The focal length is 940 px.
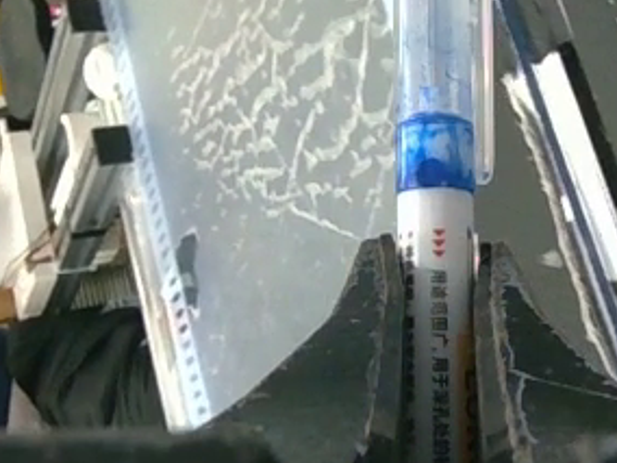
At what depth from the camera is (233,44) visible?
0.494 metres

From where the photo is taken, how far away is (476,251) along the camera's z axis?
0.440 feet

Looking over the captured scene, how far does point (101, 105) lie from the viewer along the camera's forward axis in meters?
0.751

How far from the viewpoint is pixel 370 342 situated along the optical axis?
4.00 inches

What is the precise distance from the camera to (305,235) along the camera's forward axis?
1.458ft

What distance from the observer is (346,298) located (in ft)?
0.383

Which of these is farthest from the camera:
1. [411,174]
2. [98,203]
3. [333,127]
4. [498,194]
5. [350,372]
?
[98,203]

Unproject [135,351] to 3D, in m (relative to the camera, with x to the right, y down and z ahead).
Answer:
(-0.144, 0.101, 0.853)

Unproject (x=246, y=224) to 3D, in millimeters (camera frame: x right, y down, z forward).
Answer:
(-31, -4, 514)

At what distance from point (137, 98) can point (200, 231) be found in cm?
14.0

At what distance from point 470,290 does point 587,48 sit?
0.517 ft

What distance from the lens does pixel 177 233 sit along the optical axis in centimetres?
63.4

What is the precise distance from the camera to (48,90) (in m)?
0.836

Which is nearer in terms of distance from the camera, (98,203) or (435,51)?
(435,51)

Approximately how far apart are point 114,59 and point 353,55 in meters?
0.383

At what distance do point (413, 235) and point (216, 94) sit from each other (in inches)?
16.06

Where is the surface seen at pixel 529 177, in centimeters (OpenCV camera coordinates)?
(6.8, -1.7, 28.4)

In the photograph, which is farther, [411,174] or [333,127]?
[333,127]

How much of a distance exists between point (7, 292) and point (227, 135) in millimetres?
539

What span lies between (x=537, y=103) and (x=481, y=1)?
140 mm

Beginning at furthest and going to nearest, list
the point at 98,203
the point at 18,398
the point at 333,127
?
the point at 18,398
the point at 98,203
the point at 333,127

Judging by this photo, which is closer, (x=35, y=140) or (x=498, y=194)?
(x=498, y=194)

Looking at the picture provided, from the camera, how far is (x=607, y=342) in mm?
260
